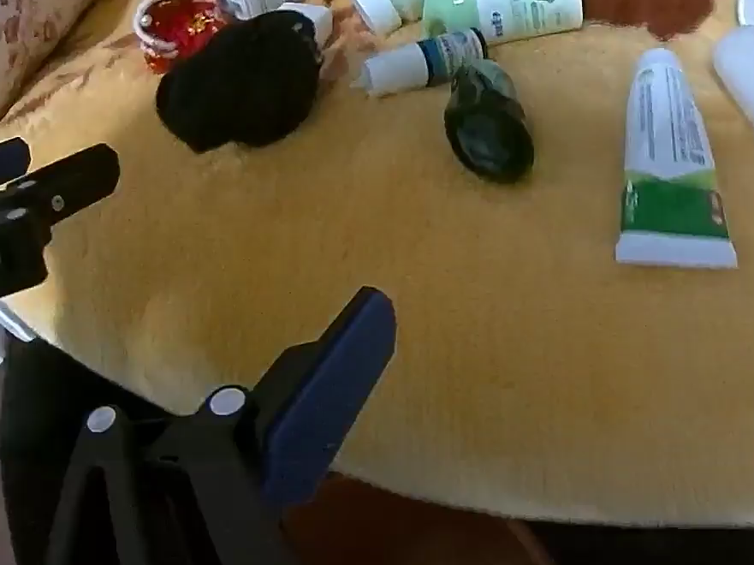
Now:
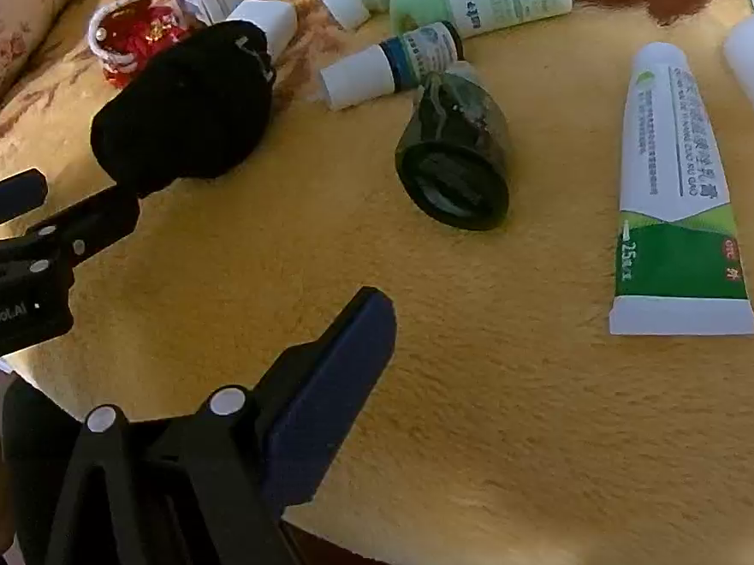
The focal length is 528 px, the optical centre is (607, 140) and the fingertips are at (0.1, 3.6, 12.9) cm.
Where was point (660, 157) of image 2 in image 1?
[657, 133]
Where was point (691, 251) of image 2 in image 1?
[683, 201]
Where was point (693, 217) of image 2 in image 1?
[684, 176]
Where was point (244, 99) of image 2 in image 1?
[301, 76]
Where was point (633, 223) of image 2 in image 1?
[635, 179]
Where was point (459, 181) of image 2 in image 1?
[497, 134]
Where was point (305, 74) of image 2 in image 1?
[343, 68]
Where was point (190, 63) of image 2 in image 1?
[251, 42]
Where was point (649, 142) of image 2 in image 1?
[648, 122]
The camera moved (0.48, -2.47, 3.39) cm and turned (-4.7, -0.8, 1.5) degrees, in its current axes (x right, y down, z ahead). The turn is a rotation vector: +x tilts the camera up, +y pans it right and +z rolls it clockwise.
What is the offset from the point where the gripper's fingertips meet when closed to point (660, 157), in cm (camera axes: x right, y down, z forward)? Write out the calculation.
Match in image 1: (657, 133)
Lens distortion: small
Corrected for the turn = (657, 133) rotated by (4.7, 0.8, -1.5) degrees = (664, 88)
Disparity in y = 88 − 157 = -69 px
Pixels from centre = 88 − 140 = -52 px
Depth = (focal length × move down − pixels from centre × move ahead) / disparity = (528 × (-2.47) − (-52) × 3.39) / (-69) = (-1304.16 − (-176.28)) / (-69) = -1127.88 / (-69) = 16.3 cm
Right of the camera = (x − centre x) × depth / focal length = (660 − 607) × 16.3 / 528 = 1.6 cm
Down from the camera = (y − centre y) × depth / focal length = (157 − 140) × 16.3 / 528 = 0.5 cm
Offset = (right, down, depth) − fingertips = (1.6, 0.5, 16.3) − (0.1, 3.6, 12.9) = (1.5, -3.1, 3.4) cm
Would the fingertips close on that exact spot? no
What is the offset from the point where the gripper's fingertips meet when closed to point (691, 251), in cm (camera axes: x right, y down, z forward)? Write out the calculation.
Match in image 1: (683, 201)
Lens distortion: small
Corrected for the turn = (683, 201) rotated by (4.7, 0.8, -1.5) degrees = (691, 155)
Disparity in y = 155 − 251 = -96 px
Pixels from centre = 155 − 140 = 15 px
Depth = (focal length × move down − pixels from centre × move ahead) / disparity = (528 × (-2.47) − 15 × 3.39) / (-96) = (-1304.16 − 50.85) / (-96) = -1355.01 / (-96) = 14.1 cm
Right of the camera = (x − centre x) × depth / focal length = (691 − 607) × 14.1 / 528 = 2.2 cm
Down from the camera = (y − centre y) × depth / focal length = (251 − 140) × 14.1 / 528 = 3.0 cm
Offset = (right, down, depth) − fingertips = (2.2, 3.0, 14.1) − (0.1, 3.6, 12.9) = (2.1, -0.6, 1.2) cm
Would the fingertips close on that exact spot? maybe
